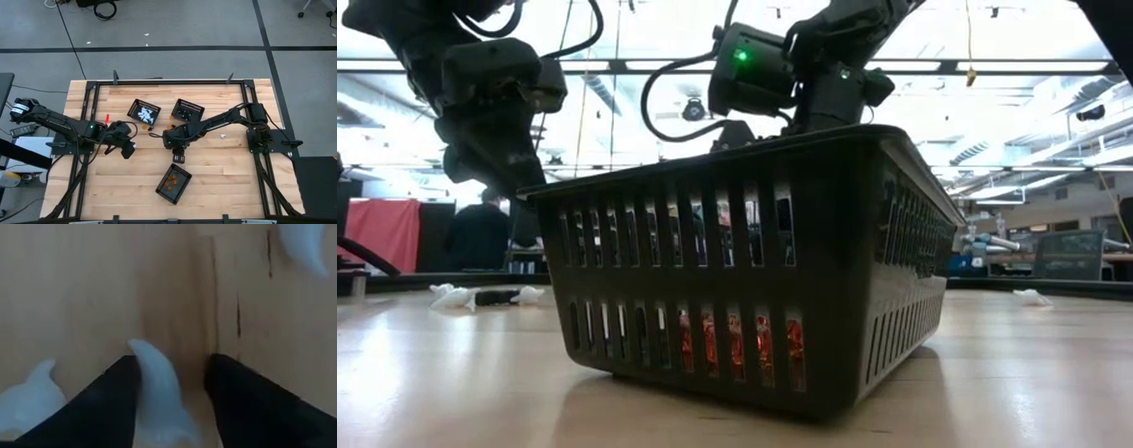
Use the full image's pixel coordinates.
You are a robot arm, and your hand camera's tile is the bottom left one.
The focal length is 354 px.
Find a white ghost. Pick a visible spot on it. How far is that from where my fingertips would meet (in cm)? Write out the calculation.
Where the fingertips would meet: pixel (174, 368), depth ≈ 10.9 cm
White ghost: pixel (161, 396), depth ≈ 9.3 cm
Forward = object depth - fingertip depth = 9.3 - 10.9 = -1.6 cm
Right of the fingertips ≈ -0.5 cm
Down from the fingertips ≈ 0.5 cm
Straight-line distance = √(forward² + right² + down²) = √((-1.6)² + (-0.5)² + 0.5²) = 1.7 cm
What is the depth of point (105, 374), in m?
0.090
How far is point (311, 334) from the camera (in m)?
0.091
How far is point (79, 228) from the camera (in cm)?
9.2
